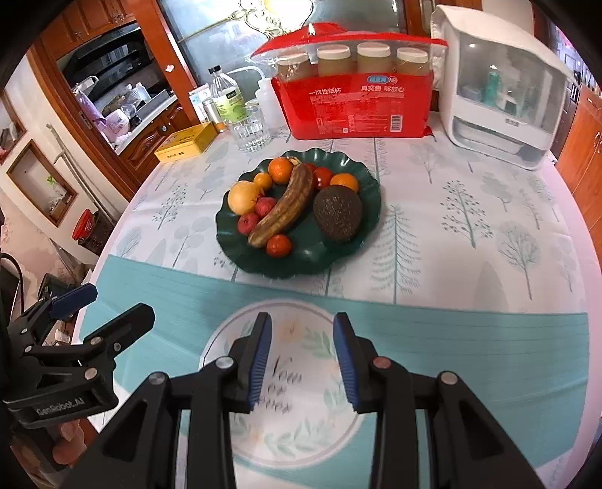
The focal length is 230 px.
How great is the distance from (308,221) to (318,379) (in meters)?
0.205

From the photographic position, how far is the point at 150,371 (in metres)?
0.259

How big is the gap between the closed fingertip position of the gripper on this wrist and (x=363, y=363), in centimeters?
5.4

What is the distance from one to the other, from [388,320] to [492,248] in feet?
0.623

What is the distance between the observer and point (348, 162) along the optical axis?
339 millimetres

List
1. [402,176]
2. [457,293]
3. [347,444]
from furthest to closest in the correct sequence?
1. [402,176]
2. [457,293]
3. [347,444]

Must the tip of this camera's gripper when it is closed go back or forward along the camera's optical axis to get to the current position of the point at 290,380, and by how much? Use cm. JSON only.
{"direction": "forward", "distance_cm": 9.7}

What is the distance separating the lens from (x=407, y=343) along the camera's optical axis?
8.61 inches

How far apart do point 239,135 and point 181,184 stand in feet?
0.586

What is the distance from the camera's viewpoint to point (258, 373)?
83 millimetres

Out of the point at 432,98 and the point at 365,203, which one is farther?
the point at 432,98

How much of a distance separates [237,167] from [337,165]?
0.217 metres

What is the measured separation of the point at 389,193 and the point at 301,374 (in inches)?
10.93

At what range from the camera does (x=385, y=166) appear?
1.158 feet

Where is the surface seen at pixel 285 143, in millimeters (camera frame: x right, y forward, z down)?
(-37, 449, -248)

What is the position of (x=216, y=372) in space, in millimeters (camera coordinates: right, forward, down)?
(-31, 71, 41)

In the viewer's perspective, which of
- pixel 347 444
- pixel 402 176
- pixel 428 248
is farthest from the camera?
pixel 402 176

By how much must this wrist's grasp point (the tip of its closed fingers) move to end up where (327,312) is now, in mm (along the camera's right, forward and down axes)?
(28, 128, 24)

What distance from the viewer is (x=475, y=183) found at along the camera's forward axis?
0.971 feet

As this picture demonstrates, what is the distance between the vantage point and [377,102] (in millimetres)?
320

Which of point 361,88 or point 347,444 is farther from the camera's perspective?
point 361,88

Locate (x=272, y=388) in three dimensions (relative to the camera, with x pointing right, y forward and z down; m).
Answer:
(-0.033, 0.225, 0.144)

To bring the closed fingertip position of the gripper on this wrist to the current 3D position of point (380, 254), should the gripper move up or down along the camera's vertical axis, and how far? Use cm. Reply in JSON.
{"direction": "up", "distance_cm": 4.2}

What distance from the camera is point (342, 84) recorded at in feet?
0.975

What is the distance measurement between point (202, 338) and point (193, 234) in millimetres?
186

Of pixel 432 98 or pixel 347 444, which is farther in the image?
pixel 432 98

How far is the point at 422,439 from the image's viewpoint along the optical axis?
0.158 m
